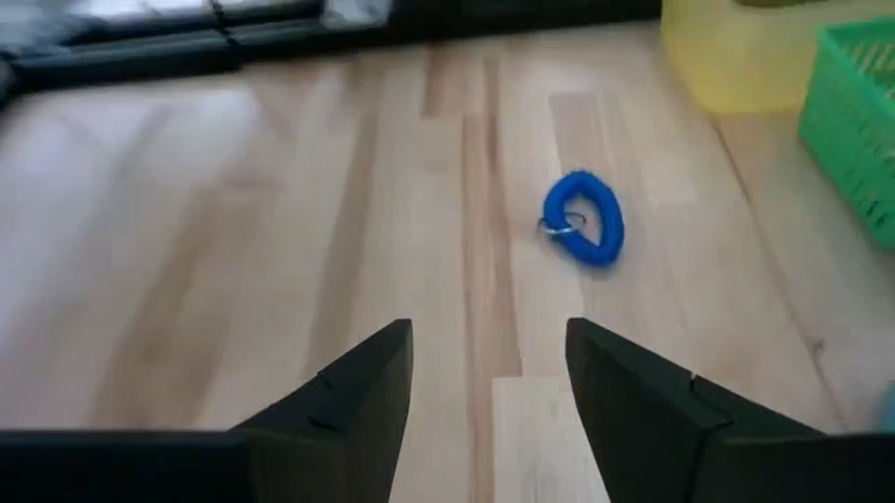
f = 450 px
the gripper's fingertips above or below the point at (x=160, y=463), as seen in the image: Above.
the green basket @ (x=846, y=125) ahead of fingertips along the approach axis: 125 millimeters.
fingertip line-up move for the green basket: 177 millimeters right; 41 millimeters up.
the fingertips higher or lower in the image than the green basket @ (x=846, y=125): Lower.
